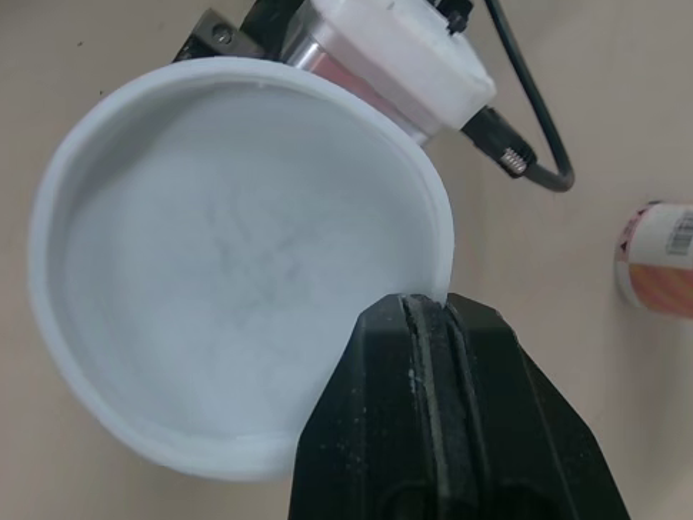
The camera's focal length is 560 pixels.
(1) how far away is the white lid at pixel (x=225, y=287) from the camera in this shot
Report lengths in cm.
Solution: ~10.6 cm
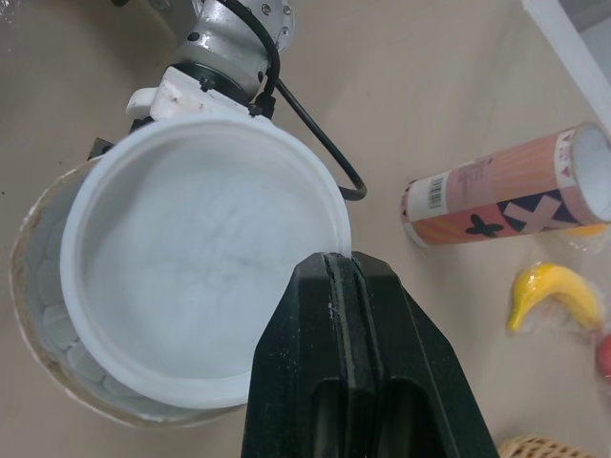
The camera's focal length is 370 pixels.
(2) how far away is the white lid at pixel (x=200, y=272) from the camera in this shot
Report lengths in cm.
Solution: ~10.8 cm
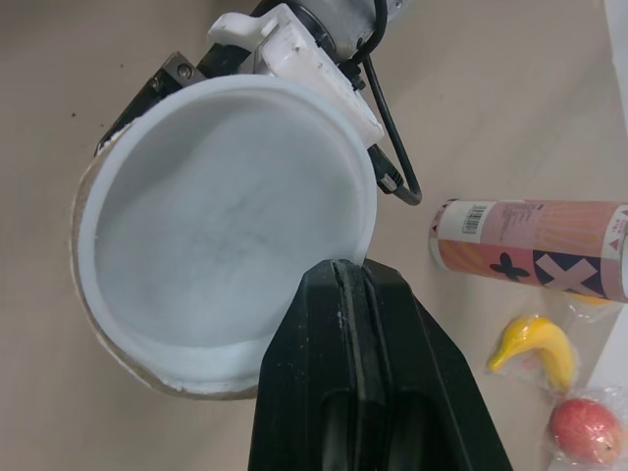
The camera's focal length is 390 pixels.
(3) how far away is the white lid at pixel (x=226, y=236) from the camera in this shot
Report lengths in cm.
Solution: ~10.3 cm
